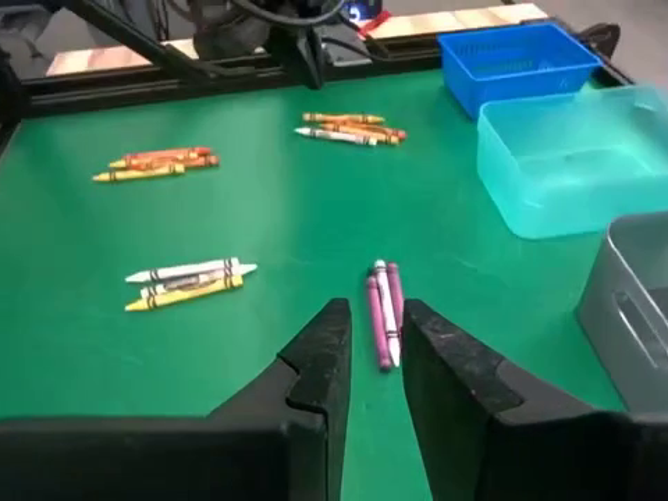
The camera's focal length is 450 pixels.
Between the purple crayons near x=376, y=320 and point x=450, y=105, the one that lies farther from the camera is point x=450, y=105.
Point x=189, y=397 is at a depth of 12.1 inches.
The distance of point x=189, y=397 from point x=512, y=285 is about 10.1 inches.
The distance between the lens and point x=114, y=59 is 25.8 inches.
